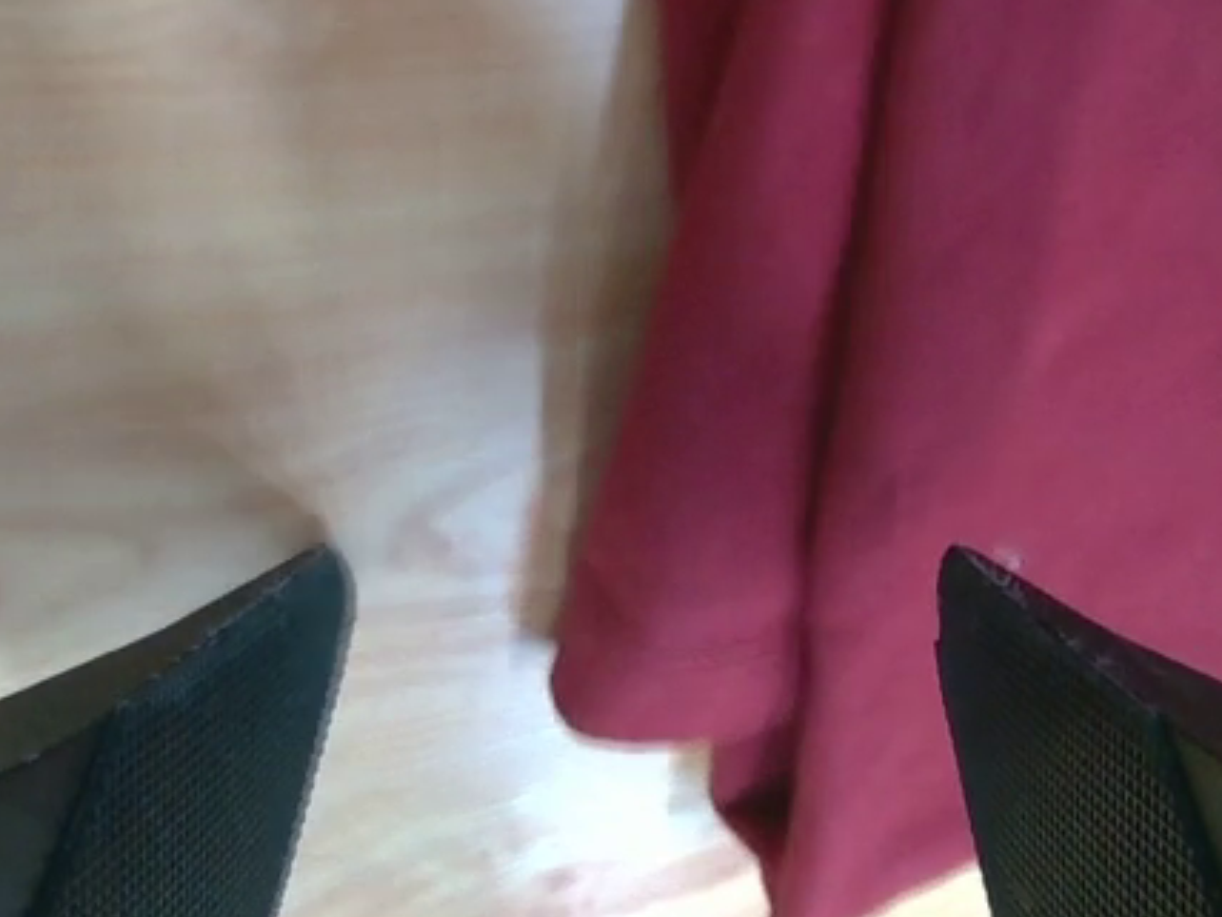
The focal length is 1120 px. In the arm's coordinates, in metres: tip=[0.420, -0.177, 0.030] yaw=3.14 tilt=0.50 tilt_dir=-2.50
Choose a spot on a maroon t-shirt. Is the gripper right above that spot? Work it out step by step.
Maroon t-shirt: at (1100, 64)
Where the gripper would land: (608, 545)
Gap right in the picture ≈ 0.068 m
Gap up in the picture ≈ 0.060 m
Picture right, in the arm's axes = (cos(yaw), sin(yaw)) = (cos(3.14), sin(3.14)) = (-1.000, 0.002)
Picture up, in the arm's axes = (-sin(yaw), cos(yaw)) = (-0.002, -1.000)
Move = gap right * picture right + gap up * picture up = 0.068 * (-1.000, 0.002) + 0.060 * (-0.002, -1.000) = (-0.068, -0.060) m
Target = tip + move = (0.420, -0.177) + (-0.068, -0.060) = (0.352, -0.237) m
Length of the move = sqrt((-0.068)^2 + (-0.060)^2) = 0.091 m
Lined up (within 0.02 m)? 0.091 >= 0.02, so no
